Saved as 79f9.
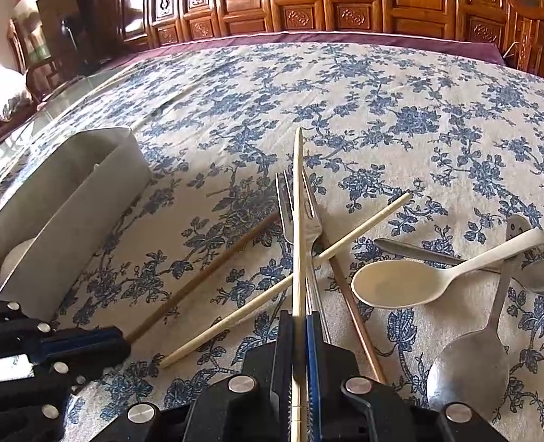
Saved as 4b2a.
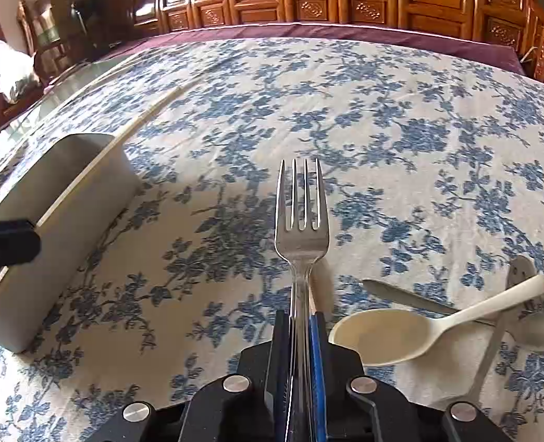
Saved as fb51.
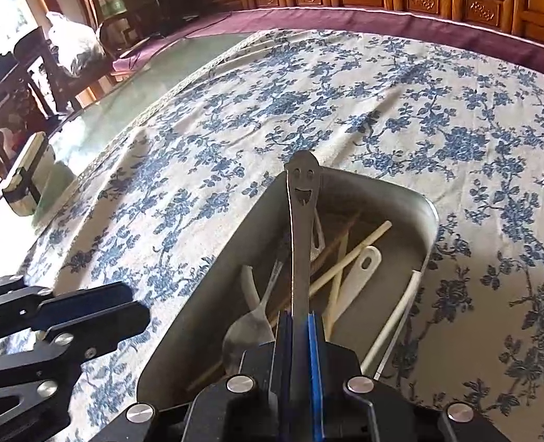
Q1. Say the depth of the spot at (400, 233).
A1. 22.6 cm

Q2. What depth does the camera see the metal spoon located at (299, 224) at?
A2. 14.7 cm

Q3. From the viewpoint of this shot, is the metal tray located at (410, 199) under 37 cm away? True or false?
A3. true

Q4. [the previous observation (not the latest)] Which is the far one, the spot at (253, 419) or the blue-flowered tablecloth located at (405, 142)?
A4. the blue-flowered tablecloth located at (405, 142)

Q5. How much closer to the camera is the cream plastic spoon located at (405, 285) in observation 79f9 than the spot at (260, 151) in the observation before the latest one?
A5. 12.8 cm

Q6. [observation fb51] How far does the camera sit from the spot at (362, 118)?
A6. 34.3 cm

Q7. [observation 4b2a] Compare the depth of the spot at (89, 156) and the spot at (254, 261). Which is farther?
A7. the spot at (89, 156)

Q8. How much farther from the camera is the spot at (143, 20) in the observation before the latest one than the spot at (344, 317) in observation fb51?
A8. 120.4 cm

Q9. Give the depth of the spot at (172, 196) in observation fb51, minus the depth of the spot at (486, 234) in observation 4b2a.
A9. 15.3 cm

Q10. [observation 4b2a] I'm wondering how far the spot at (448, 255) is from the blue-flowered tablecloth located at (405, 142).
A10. 12.8 cm

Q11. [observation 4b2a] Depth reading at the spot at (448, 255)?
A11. 18.6 cm

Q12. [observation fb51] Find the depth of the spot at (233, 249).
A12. 21.5 cm

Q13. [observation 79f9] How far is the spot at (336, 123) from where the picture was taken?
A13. 31.1 cm

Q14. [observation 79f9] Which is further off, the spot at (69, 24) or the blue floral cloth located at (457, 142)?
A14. the spot at (69, 24)

